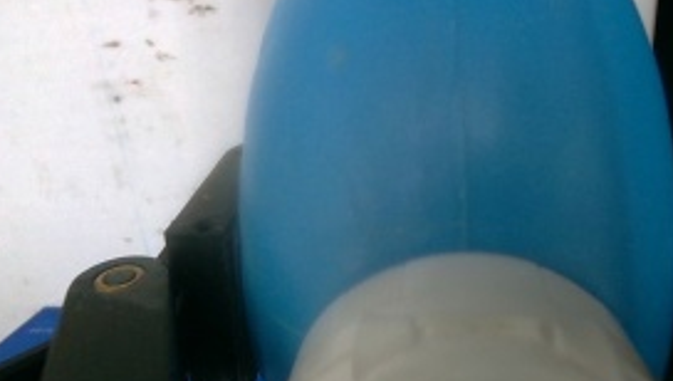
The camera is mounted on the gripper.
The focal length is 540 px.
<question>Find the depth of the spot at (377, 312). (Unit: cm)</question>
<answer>6.2 cm</answer>
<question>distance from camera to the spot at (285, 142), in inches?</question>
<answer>3.1 in</answer>
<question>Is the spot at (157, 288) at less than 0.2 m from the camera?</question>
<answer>yes</answer>
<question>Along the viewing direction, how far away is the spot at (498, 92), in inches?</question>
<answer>2.8 in</answer>
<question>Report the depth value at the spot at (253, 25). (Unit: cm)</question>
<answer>29.0 cm</answer>
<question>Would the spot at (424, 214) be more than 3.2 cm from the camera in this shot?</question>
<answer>yes</answer>
